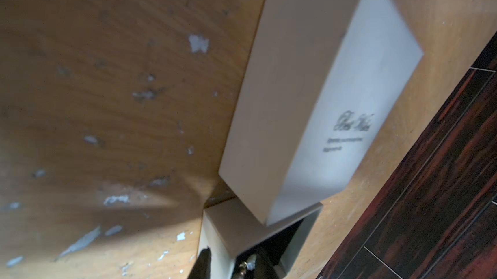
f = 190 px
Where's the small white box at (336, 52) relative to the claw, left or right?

Right

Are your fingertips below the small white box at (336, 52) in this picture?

Yes

